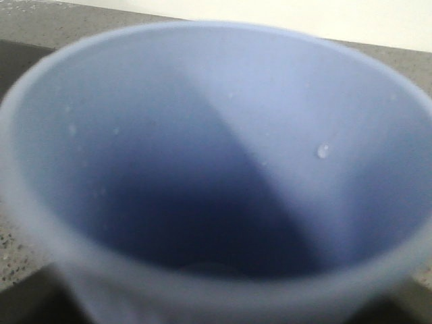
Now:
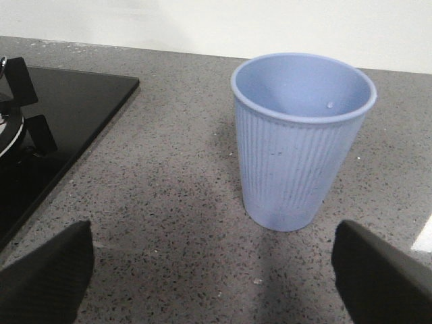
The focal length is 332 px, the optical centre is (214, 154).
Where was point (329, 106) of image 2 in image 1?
[322, 154]
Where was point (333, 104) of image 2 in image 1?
[330, 150]
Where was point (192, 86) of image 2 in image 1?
hidden
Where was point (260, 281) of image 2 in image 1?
out of view
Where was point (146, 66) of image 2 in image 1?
[92, 32]
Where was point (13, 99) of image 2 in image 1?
out of view
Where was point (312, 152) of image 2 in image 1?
out of view
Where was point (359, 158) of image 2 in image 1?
hidden
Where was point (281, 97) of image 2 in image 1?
[216, 123]
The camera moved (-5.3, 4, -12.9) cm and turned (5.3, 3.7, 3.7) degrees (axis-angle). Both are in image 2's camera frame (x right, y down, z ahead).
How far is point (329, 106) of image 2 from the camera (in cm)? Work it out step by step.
Same point in image 1: (322, 154)
Lens distortion: small
With the camera's turn undone = (322, 154) rotated by (-5.3, -3.7, -3.7) degrees = (300, 178)
Disparity in y = 178 - 106 = 72 px
Pixels from centre = 178 - 154 = 24 px
Depth = (focal length · move down - pixels from centre · move ahead) / disparity = (332 · 4 - 24 · (-12.9)) / 72 = (1328 - (-309.6)) / 72 = 1637.6 / 72 = 22.7 cm
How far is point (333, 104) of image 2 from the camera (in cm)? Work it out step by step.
Same point in image 1: (330, 150)
Lens distortion: small
With the camera's turn undone = (330, 150) rotated by (-5.3, -3.7, -3.7) degrees = (307, 174)
Disparity in y = 174 - 104 = 70 px
Pixels from centre = 174 - 154 = 20 px
Depth = (focal length · move down - pixels from centre · move ahead) / disparity = (332 · 4 - 20 · (-12.9)) / 70 = (1328 - (-258)) / 70 = 1586 / 70 = 22.7 cm
